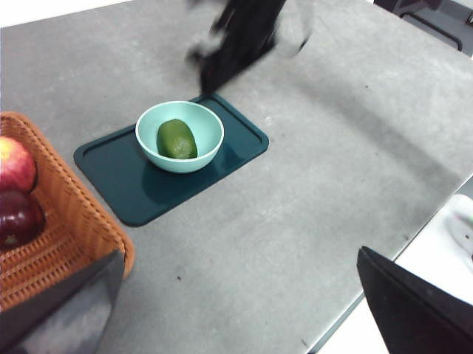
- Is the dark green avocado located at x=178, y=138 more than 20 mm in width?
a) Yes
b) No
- a)
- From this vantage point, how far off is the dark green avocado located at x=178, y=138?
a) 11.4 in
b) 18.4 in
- b)
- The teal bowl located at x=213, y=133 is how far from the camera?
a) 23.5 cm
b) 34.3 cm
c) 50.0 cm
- c)
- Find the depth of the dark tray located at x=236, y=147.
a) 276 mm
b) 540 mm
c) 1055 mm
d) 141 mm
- b)
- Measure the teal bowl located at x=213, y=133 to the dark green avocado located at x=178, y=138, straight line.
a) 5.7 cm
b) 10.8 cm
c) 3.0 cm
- a)
